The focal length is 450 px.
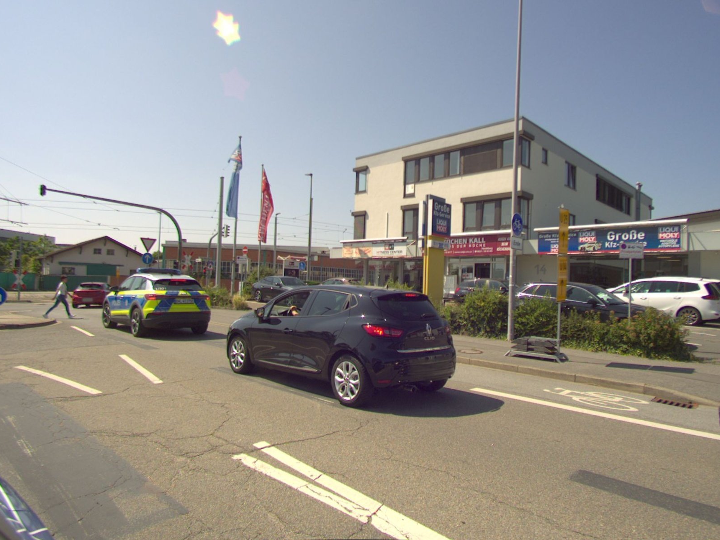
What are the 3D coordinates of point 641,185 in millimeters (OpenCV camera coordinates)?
(26893, -7853, 43017)

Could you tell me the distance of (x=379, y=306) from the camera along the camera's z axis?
523cm

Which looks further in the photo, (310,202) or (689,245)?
(310,202)

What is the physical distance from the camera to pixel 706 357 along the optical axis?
987 centimetres

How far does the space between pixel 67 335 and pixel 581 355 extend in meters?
12.5

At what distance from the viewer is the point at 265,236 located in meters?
26.6

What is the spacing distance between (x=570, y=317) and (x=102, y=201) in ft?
90.9

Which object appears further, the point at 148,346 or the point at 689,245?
the point at 689,245

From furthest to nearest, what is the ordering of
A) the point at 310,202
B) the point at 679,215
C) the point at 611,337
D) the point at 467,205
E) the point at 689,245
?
the point at 310,202 > the point at 467,205 > the point at 679,215 > the point at 689,245 > the point at 611,337

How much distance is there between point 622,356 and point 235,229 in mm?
16956

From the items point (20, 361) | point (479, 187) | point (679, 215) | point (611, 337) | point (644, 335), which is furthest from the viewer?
point (479, 187)

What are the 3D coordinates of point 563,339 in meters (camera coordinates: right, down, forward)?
(4.88, 1.62, 10.81)

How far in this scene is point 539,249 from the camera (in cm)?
2240

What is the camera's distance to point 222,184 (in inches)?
1170

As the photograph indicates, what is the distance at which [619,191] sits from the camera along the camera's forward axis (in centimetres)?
3936

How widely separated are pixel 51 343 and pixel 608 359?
39.9ft

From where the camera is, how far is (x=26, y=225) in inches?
1405

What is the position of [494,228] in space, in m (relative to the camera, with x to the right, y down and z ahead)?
(8.09, -2.40, 26.98)

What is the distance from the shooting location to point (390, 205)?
3291 cm

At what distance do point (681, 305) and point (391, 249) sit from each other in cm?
1655

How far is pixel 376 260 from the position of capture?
107 ft

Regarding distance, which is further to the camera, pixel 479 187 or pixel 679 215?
pixel 479 187

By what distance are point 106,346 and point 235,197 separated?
12.3 metres
